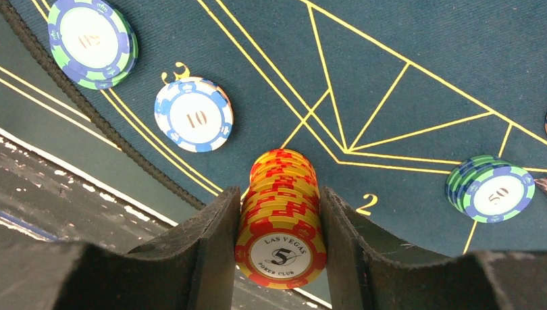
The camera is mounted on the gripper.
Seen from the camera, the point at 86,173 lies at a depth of 20 cm.
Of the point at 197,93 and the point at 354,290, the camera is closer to the point at 354,290.
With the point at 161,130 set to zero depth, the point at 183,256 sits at -12 cm.
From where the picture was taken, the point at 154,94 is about 17 cm away.
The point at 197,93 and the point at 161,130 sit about 4 cm from each other.
